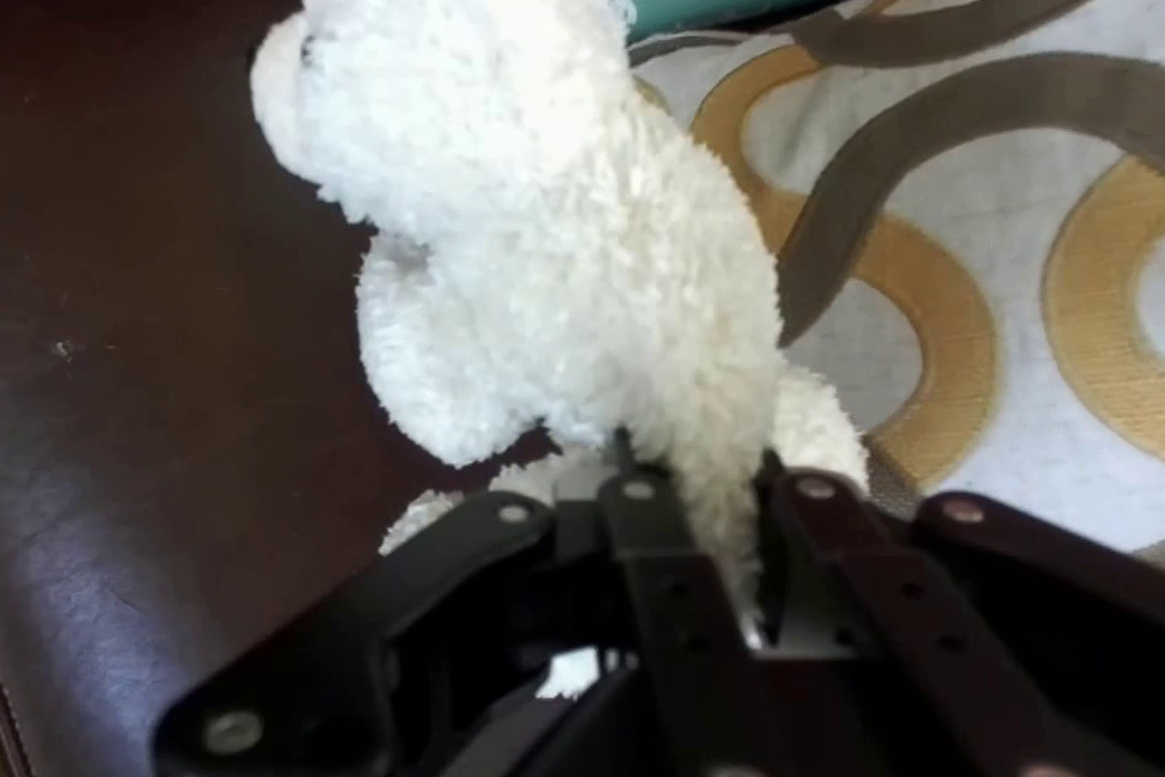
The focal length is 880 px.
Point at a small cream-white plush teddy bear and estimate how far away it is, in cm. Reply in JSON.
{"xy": [569, 303], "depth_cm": 15.1}
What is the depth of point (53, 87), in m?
0.37
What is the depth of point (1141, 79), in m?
0.23
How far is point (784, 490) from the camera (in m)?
0.13
